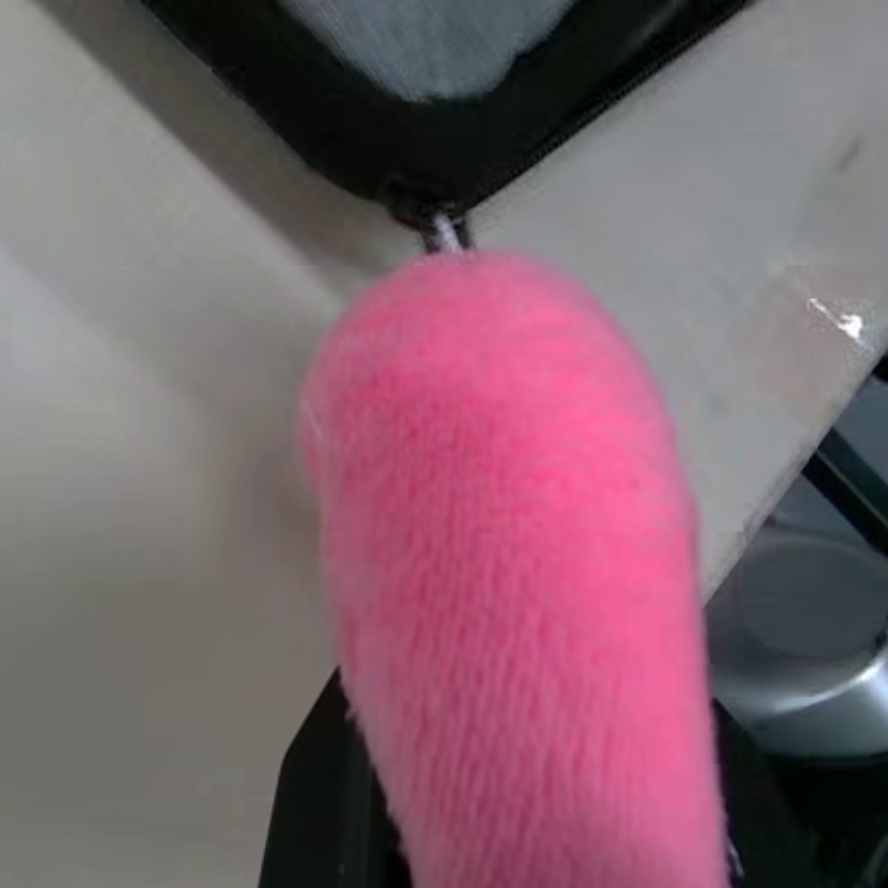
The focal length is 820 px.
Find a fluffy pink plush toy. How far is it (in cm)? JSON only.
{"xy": [509, 550], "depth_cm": 5.7}
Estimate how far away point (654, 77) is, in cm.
14.5
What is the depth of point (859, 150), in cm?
15.8
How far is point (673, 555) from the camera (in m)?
0.062
